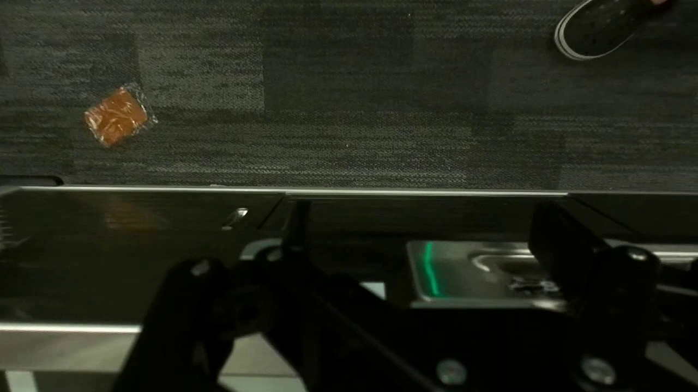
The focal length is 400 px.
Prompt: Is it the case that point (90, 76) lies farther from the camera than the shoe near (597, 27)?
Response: yes

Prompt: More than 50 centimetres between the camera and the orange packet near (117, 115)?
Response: yes

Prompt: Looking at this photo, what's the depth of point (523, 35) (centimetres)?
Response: 89.2 centimetres

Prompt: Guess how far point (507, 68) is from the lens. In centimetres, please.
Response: 91.0 centimetres

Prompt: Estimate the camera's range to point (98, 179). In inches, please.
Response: 40.6 inches

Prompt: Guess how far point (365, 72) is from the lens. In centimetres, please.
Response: 93.2 centimetres

